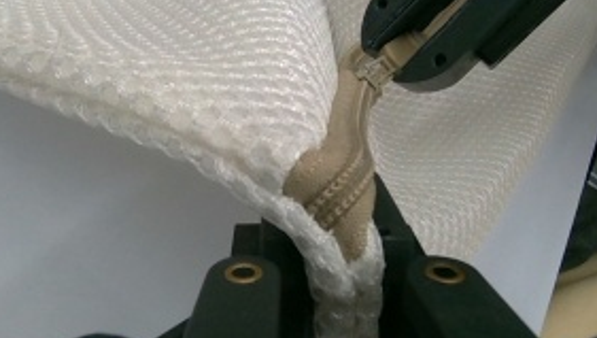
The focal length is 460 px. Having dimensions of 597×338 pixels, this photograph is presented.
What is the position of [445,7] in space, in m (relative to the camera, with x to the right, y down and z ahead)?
(0.039, -0.043, 0.126)

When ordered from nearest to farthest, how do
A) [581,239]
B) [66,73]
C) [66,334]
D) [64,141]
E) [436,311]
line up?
1. [436,311]
2. [66,73]
3. [66,334]
4. [64,141]
5. [581,239]

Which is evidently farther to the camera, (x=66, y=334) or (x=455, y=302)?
(x=66, y=334)

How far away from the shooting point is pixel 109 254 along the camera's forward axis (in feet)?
0.385

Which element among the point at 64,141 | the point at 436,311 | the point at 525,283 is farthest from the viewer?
the point at 525,283

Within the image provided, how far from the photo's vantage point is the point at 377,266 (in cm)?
7.5

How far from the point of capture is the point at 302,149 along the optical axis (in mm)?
76

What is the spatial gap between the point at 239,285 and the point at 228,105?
3.1 centimetres

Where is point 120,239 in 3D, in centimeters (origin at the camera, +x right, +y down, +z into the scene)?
(-4.8, 1.9, 12.0)

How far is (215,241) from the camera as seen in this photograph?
0.416 feet

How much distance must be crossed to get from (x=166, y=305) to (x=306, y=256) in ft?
0.189

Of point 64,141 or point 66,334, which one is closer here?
point 66,334

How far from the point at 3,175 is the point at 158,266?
0.048m

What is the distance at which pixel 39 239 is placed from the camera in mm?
113

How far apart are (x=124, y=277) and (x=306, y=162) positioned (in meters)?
0.068

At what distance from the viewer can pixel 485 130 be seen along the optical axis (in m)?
0.183

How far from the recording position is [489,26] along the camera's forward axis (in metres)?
0.114

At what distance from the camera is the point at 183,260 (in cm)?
12.4

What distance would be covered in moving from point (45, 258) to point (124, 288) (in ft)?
0.069

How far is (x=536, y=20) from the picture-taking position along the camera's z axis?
0.371 feet

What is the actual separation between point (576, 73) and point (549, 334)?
123 millimetres

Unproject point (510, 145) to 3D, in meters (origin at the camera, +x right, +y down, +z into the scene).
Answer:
(0.081, -0.009, 0.182)
